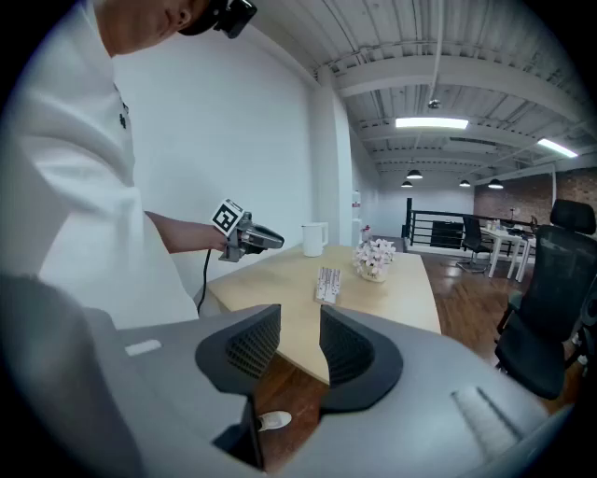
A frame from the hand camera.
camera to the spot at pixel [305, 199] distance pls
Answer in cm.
132.4 centimetres

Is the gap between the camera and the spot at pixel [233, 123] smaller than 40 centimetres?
No

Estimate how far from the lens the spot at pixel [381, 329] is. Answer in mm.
67 millimetres

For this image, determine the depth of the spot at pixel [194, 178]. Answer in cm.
57.6 centimetres

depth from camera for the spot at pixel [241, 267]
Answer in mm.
815 millimetres

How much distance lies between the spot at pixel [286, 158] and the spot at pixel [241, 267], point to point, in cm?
90.9 centimetres

